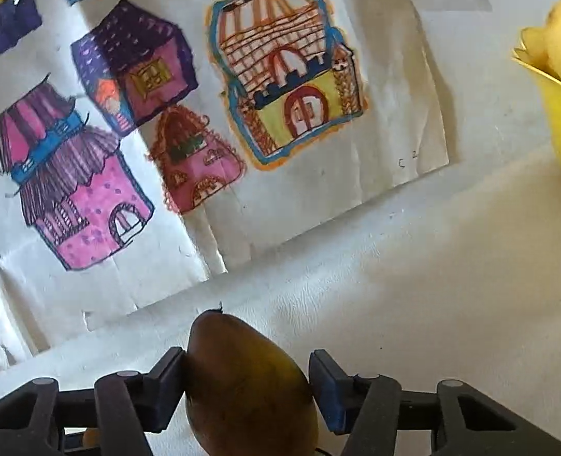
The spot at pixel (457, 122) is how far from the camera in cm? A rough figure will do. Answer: 25 cm
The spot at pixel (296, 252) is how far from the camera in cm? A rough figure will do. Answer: 26 cm
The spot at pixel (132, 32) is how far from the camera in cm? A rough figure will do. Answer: 17 cm
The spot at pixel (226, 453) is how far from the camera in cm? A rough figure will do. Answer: 11 cm
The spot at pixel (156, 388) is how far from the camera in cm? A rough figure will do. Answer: 10 cm
